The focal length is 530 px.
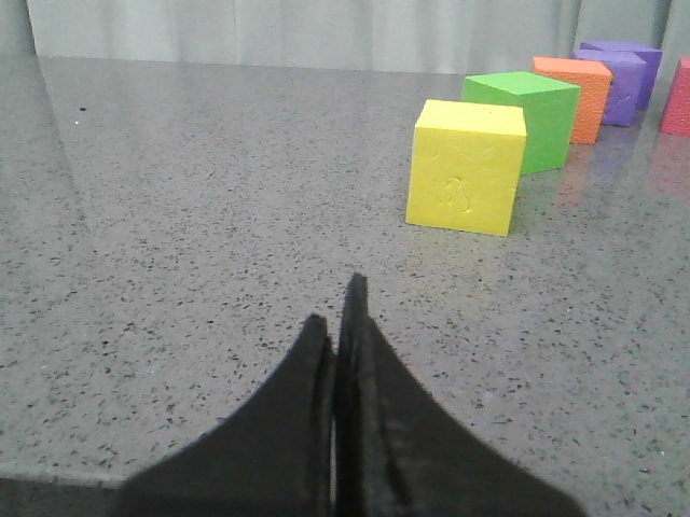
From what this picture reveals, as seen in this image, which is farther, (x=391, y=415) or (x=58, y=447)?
(x=58, y=447)

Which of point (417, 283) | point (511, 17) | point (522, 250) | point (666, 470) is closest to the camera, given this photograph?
point (666, 470)

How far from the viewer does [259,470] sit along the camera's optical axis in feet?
0.200

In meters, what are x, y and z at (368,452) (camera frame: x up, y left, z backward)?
(-0.031, -0.003, -0.075)

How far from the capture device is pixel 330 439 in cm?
9.0

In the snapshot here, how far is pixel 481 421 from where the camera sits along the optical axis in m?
0.187

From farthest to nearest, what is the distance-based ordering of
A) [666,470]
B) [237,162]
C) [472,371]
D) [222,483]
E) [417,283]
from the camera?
1. [237,162]
2. [417,283]
3. [472,371]
4. [666,470]
5. [222,483]

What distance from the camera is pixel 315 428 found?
0.077m

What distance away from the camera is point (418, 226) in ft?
1.044

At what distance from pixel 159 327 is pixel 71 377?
3.8cm

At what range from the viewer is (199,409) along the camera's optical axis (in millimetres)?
190

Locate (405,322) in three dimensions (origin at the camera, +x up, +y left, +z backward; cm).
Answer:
(-3.9, -2.7, -23.5)

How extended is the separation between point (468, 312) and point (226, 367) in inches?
4.32

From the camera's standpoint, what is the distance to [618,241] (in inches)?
12.09

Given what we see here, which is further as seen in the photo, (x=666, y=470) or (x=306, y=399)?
(x=666, y=470)

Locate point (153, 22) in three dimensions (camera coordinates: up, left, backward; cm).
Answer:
(28.9, 26.1, -72.4)

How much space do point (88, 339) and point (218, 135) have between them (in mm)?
277

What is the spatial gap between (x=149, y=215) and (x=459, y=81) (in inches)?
18.67

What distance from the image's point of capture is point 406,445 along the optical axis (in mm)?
69

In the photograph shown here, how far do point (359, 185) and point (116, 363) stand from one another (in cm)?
20.8

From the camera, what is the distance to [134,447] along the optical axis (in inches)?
6.90

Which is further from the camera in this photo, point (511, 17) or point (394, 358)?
point (511, 17)
